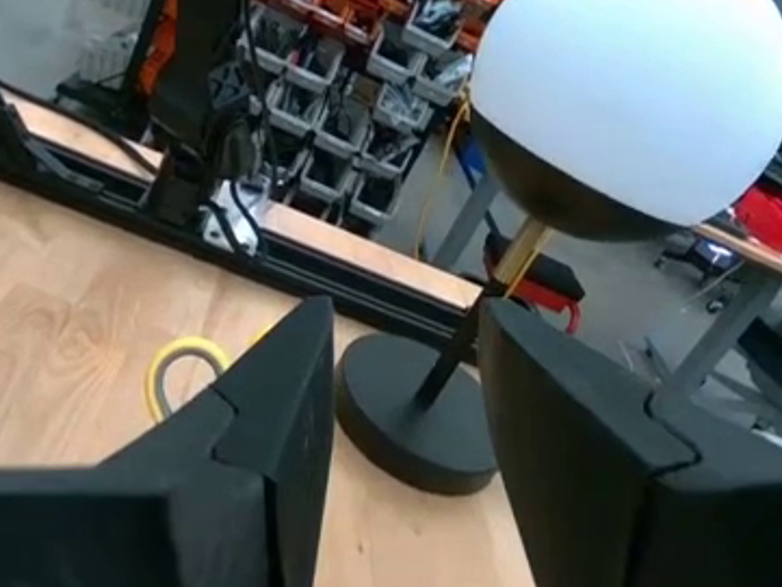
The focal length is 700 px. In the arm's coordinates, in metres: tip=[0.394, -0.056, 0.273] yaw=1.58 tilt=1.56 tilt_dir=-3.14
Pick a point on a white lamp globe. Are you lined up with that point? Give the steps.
White lamp globe: at (631, 79)
Where the gripper would land if it went straight down: below the picture
Error right in the picture ≈ 0.153 m
Error up in the picture ≈ 0.303 m
Picture right, in the arm's axes = (cos(yaw), sin(yaw)) = (cos(1.58), sin(1.58)) = (-0.009, 1.000)
Picture up, in the arm's axes = (-sin(yaw), cos(yaw)) = (-1.000, -0.009)
Move = error right * picture right + error up * picture up = 0.153 * (-0.009, 1.000) + 0.303 * (-1.000, -0.009) = (-0.304, 0.150) m
New position = tip + move = (0.394, -0.056) + (-0.304, 0.150) = (0.090, 0.094) m
Distance to move = sqrt((-0.304)^2 + 0.150^2) = 0.339 m
Lined up (within 0.02 m)? 0.339 >= 0.02, so no
